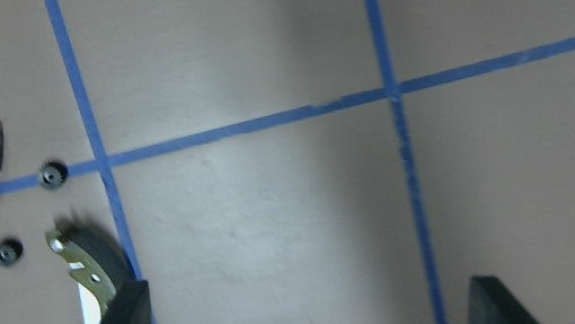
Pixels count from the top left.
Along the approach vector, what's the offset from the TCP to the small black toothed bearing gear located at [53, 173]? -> Roughly 0.258 meters ahead of the tips.
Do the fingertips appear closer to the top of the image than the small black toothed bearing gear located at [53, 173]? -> No.
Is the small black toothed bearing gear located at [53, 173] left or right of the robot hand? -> Left!
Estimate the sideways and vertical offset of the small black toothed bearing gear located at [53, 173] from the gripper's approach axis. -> Move the gripper 0.185 meters left and 0.030 meters down.
